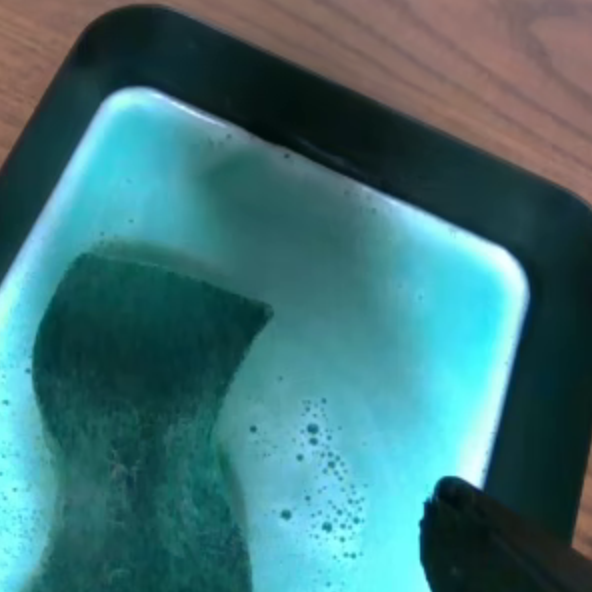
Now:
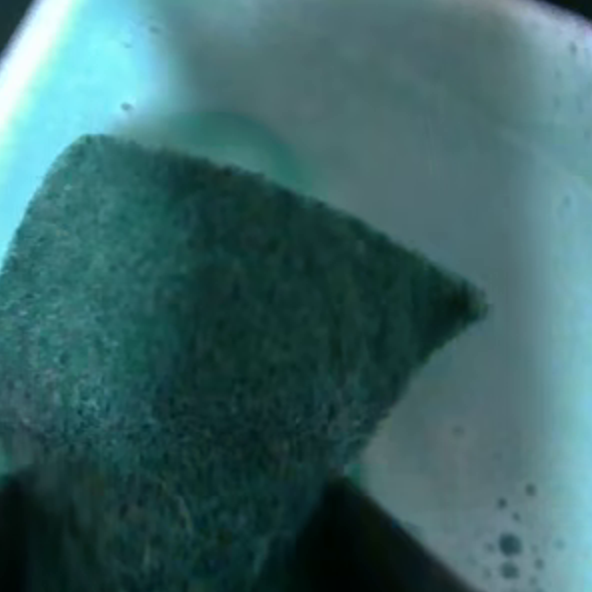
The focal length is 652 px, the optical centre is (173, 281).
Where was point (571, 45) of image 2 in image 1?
[345, 191]
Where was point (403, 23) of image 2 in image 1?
[257, 178]
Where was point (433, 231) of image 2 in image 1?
[273, 286]
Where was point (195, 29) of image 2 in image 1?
[148, 182]
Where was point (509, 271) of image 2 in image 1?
[312, 306]
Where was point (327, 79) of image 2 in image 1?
[217, 208]
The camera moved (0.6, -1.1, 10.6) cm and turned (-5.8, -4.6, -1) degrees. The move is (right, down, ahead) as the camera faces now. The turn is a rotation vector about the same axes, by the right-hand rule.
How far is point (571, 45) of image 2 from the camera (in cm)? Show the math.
Match in image 1: (345, 191)
Lens distortion: small
Corrected for the turn = (345, 191) rotated by (5.8, 4.6, 1) degrees = (409, 123)
Disparity in x = 409 - 571 = -162 px
Pixels from centre = 409 - 173 = 236 px
Depth = (focal length × move right - pixels from centre × move ahead) / disparity = (652 × 0.6 - 236 × 10.6) / (-162) = (391.2 - 2501.6) / (-162) = -2110.4 / (-162) = 13.0 cm
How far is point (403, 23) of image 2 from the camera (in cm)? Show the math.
Match in image 1: (257, 178)
Lens distortion: small
Corrected for the turn = (257, 178) rotated by (5.8, 4.6, 1) degrees = (316, 109)
Disparity in x = 316 - 403 = -87 px
Pixels from centre = 316 - 173 = 143 px
Depth = (focal length × move right - pixels from centre × move ahead) / disparity = (652 × 0.6 - 143 × 10.6) / (-87) = (391.2 - 1515.8) / (-87) = -1124.6 / (-87) = 12.9 cm
